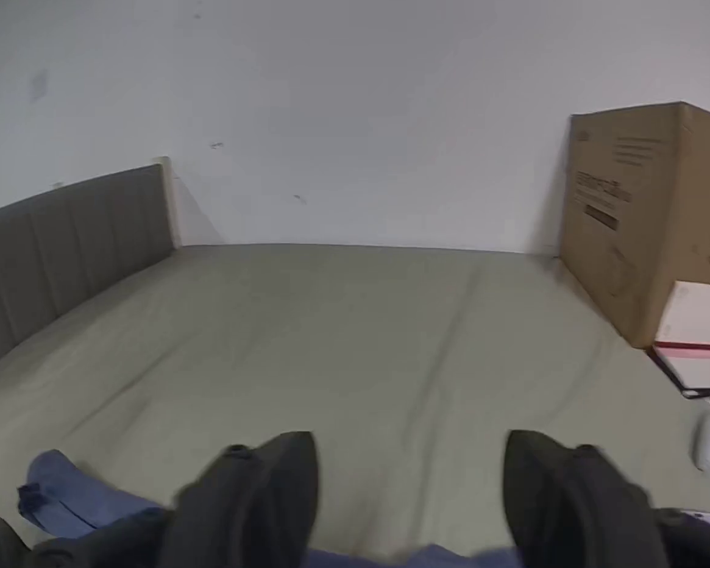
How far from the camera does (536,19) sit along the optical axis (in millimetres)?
786

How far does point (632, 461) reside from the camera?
0.31 metres

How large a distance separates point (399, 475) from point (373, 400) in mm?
137

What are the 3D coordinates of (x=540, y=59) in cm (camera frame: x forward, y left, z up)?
(84.4, -56.1, 73.1)

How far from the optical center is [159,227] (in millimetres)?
1252

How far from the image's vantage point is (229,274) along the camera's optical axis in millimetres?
1006

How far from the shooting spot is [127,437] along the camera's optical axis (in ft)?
1.35

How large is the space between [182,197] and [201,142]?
247mm

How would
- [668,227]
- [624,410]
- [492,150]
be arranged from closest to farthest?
1. [624,410]
2. [668,227]
3. [492,150]

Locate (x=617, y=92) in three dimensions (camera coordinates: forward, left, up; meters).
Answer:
(0.806, -0.844, 0.657)

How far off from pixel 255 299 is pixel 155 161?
2.969ft

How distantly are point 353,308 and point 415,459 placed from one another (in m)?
0.42

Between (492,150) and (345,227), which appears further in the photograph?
(345,227)

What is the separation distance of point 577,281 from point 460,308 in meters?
0.42

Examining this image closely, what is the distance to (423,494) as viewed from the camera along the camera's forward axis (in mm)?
331

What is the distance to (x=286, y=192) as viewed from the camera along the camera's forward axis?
122.6 centimetres

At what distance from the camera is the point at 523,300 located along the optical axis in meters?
0.76

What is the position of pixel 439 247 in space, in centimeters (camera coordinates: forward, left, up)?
(117.3, -29.0, 13.0)

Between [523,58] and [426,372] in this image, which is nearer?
[426,372]

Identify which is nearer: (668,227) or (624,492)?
(624,492)

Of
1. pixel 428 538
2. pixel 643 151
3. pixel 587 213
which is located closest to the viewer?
pixel 428 538

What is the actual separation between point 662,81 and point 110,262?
199.7cm

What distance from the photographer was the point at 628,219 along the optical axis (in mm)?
590
